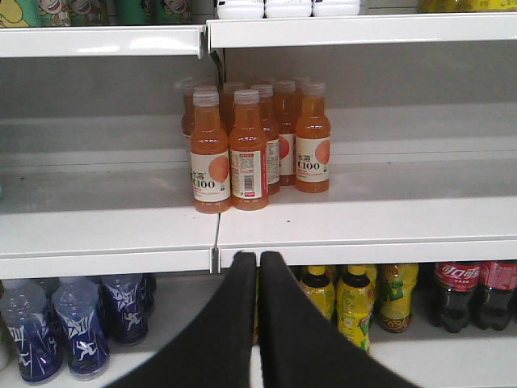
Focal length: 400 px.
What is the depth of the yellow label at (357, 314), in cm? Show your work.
True size ≈ 5.5 cm
Opposite edges: (338, 313), (370, 316)
Size in the image = √((370 − 338)² + (316 − 313)²) = 32 px
Depth = focal length × true size / size in the image = 400 × 5.5 / 32 = 68.8 cm
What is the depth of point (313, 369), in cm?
6.2
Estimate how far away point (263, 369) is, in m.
0.10
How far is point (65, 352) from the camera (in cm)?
75.5
